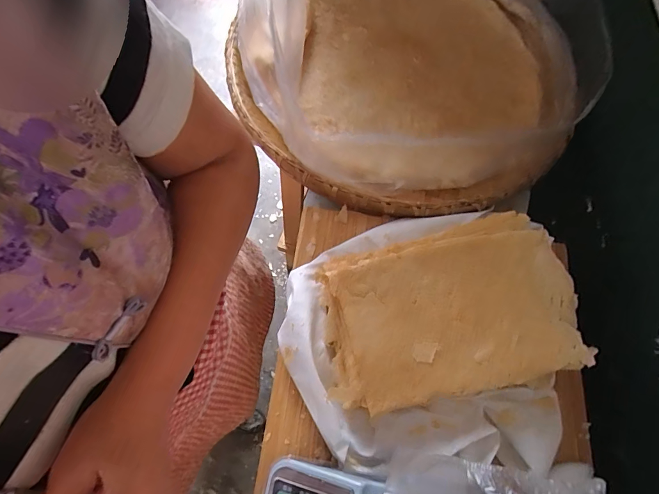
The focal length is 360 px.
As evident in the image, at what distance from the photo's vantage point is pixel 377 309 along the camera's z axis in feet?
1.552

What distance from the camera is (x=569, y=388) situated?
51.7 centimetres

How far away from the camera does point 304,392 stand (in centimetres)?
47.4

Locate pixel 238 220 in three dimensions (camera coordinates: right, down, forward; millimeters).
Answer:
(-75, -22, 300)

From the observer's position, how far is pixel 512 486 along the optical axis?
1.261 feet

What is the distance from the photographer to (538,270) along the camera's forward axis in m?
0.483

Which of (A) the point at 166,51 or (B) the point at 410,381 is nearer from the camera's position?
(A) the point at 166,51

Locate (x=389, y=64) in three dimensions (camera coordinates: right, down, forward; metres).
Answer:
(0.126, -0.380, 0.760)

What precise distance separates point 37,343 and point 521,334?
0.486 metres

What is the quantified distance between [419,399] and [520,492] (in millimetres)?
131

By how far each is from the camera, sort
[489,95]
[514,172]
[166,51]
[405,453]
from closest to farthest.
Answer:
[166,51]
[405,453]
[514,172]
[489,95]

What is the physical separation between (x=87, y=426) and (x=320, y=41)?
0.784 metres

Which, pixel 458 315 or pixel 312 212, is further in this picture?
pixel 312 212

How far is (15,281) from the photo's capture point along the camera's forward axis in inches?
6.53

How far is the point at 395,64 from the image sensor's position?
759mm

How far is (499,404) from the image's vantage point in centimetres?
49.6

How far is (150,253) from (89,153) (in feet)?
0.235

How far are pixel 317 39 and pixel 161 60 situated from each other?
0.630 m

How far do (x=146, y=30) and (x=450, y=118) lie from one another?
613 mm

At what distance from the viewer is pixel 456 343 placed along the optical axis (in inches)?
18.29

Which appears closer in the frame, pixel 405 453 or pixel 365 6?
pixel 405 453

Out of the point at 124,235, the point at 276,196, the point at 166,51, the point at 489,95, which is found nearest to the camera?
the point at 124,235

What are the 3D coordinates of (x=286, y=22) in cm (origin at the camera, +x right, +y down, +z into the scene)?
(-6.2, -32.7, 53.0)
